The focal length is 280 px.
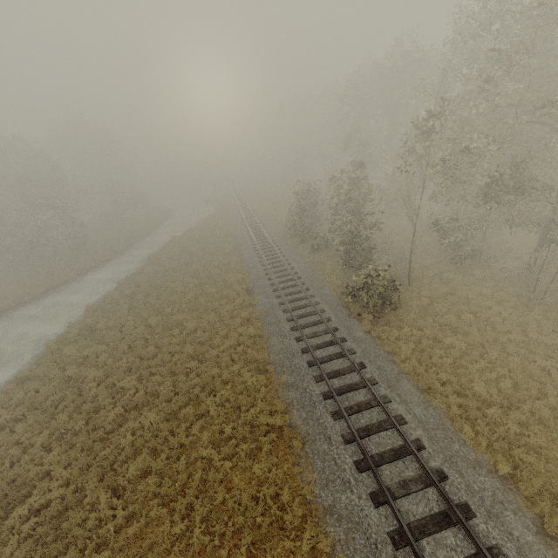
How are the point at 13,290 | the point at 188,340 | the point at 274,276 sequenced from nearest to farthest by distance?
the point at 188,340 → the point at 274,276 → the point at 13,290

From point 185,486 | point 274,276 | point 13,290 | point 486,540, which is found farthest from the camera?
point 13,290

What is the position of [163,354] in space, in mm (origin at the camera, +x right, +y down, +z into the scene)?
(-6871, 4485, 16594)

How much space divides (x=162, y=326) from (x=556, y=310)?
23.3 meters

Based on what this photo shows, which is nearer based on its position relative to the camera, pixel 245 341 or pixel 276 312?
pixel 245 341

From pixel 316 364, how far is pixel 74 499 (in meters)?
10.6

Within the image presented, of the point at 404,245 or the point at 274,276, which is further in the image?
the point at 404,245

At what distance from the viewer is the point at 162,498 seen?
985 cm

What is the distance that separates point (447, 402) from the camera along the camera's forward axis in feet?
37.7

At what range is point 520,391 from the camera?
37.2 ft

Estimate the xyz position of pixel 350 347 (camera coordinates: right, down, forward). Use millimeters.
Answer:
(3637, 3503, 14281)

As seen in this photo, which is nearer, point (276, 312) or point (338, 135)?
point (276, 312)

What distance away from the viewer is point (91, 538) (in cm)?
913

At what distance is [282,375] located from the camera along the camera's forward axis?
13.6m

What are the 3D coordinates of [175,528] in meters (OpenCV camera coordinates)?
(-3.24, 7.83, 8.74)

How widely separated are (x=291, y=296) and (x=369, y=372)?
8217mm

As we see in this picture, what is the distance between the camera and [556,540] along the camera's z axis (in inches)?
288

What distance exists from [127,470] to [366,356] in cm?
1126

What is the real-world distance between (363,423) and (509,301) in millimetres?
12639

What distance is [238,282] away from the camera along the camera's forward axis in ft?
78.7
